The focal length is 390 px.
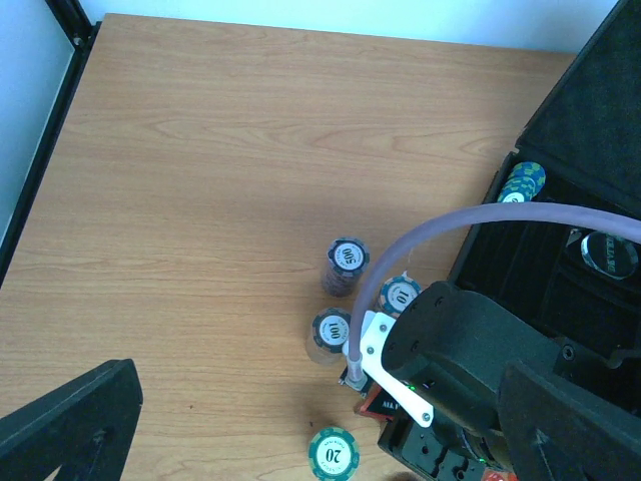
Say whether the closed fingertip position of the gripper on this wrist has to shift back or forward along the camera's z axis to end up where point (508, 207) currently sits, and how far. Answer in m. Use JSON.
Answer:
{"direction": "forward", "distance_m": 0.054}

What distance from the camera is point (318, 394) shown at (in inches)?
14.97

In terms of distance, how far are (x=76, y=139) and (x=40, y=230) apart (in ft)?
0.407

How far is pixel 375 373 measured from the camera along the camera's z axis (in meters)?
0.270

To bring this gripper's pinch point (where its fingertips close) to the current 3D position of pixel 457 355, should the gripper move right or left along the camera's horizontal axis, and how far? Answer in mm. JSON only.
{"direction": "right", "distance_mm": 59}

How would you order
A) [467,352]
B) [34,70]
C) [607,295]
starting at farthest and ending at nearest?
[34,70] → [607,295] → [467,352]

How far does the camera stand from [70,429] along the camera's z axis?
7.0 centimetres

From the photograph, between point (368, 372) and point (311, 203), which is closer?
point (368, 372)

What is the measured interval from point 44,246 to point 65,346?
0.116 meters

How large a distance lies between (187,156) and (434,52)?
1.287 feet

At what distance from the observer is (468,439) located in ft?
0.780

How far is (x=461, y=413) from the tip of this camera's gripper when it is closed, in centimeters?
12.7

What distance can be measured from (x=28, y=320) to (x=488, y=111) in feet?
1.996

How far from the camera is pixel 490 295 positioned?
42.1 centimetres

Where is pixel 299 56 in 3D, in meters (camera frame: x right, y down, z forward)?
(-0.024, -0.266, 0.558)

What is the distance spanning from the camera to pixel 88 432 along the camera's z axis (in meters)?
0.075

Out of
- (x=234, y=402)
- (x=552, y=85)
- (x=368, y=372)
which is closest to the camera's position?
(x=368, y=372)

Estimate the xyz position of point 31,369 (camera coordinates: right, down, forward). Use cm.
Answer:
(-27.2, 12.1, 37.0)

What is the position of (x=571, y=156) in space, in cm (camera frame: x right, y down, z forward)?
(29.6, -10.0, 45.1)

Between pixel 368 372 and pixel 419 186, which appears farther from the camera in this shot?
pixel 419 186

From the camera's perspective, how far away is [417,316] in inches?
8.36

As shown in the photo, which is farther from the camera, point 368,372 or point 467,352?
point 368,372

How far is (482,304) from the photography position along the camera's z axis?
17.5 centimetres

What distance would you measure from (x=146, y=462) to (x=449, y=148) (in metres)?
0.485

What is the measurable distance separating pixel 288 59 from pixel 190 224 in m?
0.284

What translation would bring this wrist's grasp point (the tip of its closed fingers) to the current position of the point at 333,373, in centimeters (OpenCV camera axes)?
(1.6, 9.5, 29.4)

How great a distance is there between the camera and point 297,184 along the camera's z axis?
473 millimetres
